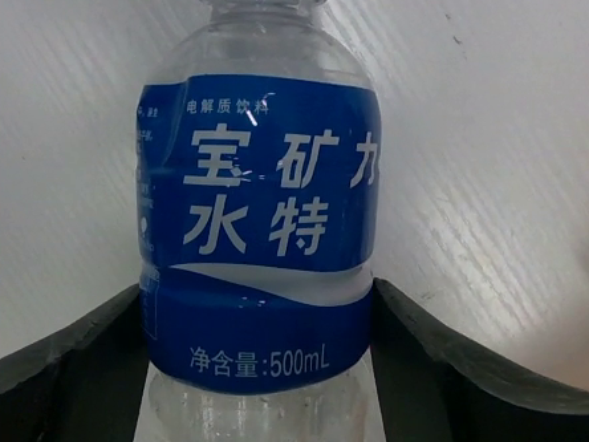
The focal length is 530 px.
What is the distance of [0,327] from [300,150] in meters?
0.14

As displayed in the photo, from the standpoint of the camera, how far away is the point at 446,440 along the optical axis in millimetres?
80

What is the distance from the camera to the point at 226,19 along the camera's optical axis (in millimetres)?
120

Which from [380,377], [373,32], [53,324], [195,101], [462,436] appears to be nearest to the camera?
[462,436]

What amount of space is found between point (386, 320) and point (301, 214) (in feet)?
0.11

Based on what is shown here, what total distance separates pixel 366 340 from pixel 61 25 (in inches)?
5.29

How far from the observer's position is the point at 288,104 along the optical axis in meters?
0.11

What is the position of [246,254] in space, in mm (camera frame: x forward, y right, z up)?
(110, -10, -7)

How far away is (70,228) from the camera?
17.7 cm

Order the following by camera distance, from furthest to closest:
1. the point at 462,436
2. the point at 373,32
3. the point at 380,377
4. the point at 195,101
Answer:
1. the point at 373,32
2. the point at 380,377
3. the point at 195,101
4. the point at 462,436

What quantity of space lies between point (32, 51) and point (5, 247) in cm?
6.7

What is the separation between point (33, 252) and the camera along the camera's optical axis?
0.18m

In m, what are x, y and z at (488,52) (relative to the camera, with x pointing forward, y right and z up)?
(0.163, 0.060, 0.052)

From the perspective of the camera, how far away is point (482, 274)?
0.578 ft

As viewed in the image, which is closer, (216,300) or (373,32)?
(216,300)

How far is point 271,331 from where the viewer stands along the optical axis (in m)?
0.11

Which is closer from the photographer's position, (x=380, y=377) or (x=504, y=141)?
(x=380, y=377)

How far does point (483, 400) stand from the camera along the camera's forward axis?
0.07 meters

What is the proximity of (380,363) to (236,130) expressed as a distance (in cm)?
6.8

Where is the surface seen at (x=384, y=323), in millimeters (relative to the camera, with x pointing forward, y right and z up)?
(126, 21, -24)

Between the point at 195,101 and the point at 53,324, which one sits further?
the point at 53,324

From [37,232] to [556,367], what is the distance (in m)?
0.18

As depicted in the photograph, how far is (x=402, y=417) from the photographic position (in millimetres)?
109
